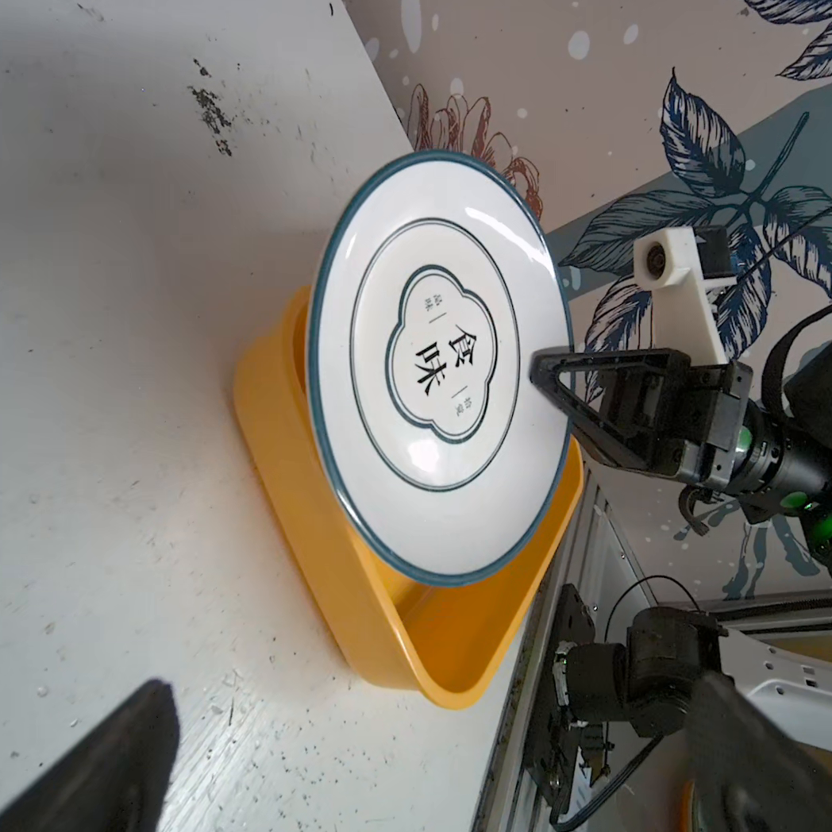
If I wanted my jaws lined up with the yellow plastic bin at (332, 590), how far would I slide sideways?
For the yellow plastic bin at (332, 590): 2.1 inches to the left.
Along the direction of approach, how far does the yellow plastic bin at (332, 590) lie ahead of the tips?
Roughly 6.4 inches ahead of the tips.
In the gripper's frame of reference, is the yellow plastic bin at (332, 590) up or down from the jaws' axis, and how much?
The gripper's vertical error to the yellow plastic bin at (332, 590), expressed in its own frame, is 5.5 inches down.
